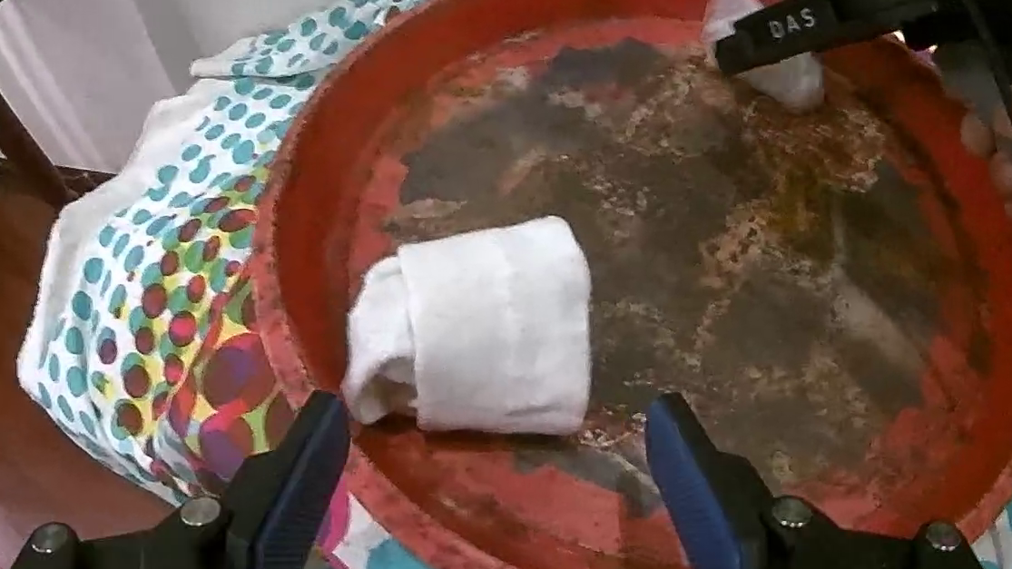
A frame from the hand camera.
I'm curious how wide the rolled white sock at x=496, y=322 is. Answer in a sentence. A grasp on the rolled white sock at x=496, y=322 requires a jaw opening of about 6.4 cm.
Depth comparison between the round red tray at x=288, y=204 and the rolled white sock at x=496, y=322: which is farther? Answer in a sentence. Of the round red tray at x=288, y=204 and the rolled white sock at x=496, y=322, the more remote from the camera is the round red tray.
